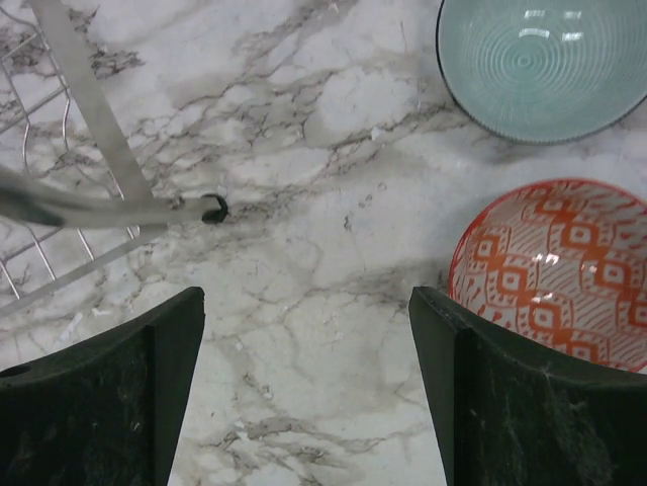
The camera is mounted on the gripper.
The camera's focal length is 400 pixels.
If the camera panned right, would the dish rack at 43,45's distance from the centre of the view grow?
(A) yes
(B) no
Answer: (A) yes
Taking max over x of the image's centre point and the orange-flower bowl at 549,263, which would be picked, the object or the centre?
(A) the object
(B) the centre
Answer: (A) the object
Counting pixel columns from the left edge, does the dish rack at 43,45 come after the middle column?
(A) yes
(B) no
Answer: (B) no
